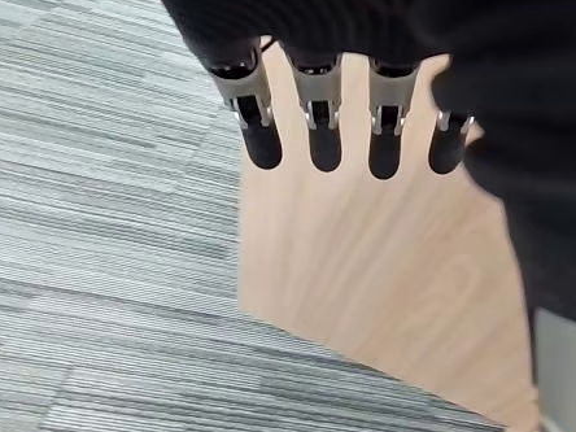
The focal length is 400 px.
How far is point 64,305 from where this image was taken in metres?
0.529

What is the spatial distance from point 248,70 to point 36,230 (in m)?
0.583

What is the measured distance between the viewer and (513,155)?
0.186 feet

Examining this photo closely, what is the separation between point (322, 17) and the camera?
0.076 m

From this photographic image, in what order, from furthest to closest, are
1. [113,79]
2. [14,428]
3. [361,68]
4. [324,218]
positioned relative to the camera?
[113,79] > [14,428] > [324,218] > [361,68]

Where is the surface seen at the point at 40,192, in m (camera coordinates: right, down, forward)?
(-0.354, -0.030, 0.651)

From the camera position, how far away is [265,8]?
77mm

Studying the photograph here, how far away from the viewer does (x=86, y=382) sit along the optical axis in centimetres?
46.7

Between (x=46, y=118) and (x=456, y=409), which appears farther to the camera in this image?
(x=46, y=118)

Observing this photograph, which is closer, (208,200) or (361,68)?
(361,68)

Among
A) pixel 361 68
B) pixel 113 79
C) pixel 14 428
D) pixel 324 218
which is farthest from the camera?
pixel 113 79

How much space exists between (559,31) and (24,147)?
2.632 ft

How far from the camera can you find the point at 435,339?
39.2 cm

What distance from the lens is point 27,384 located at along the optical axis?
461 mm

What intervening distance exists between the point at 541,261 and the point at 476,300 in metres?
0.315

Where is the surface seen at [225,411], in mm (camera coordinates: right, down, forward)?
(-72, 226, 461)

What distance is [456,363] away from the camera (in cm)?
40.3

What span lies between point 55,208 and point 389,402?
54.0cm

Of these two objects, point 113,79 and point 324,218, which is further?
point 113,79

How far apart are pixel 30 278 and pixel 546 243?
0.614 m

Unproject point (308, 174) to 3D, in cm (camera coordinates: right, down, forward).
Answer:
(1.7, -3.3, 33.4)

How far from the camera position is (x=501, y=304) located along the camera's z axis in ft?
1.082

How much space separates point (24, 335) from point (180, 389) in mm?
189
